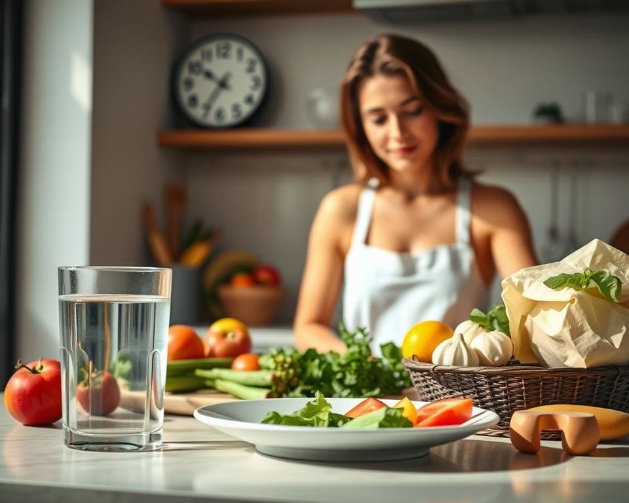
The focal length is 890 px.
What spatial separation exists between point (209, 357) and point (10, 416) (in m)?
0.40

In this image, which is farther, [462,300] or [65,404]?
[462,300]

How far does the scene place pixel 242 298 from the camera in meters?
3.18

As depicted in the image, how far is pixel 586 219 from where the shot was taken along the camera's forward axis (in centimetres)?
320

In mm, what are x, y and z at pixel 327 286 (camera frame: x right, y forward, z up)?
(37, 2428, -96)

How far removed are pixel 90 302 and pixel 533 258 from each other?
169 centimetres

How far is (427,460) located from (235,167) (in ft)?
9.06

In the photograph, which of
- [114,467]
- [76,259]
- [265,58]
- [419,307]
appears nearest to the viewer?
[114,467]

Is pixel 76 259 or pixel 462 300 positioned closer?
pixel 462 300

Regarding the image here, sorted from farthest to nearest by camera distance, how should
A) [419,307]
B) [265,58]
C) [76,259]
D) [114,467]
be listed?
[265,58] → [76,259] → [419,307] → [114,467]

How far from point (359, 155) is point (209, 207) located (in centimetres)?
127

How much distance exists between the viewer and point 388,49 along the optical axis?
2.26 m

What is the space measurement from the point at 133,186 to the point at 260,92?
0.59 meters

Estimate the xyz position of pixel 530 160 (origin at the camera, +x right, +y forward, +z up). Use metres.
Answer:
(0.79, 3.27, 0.34)

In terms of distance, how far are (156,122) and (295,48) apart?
0.62m

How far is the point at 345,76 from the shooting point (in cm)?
237

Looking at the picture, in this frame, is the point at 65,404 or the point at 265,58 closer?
the point at 65,404

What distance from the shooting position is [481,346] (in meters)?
1.02

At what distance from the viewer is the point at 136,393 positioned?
3.04 ft

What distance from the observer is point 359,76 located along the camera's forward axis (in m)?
2.33

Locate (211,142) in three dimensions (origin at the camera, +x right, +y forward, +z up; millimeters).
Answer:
(-380, 3295, 404)

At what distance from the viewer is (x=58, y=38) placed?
2957 millimetres

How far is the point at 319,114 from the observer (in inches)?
126
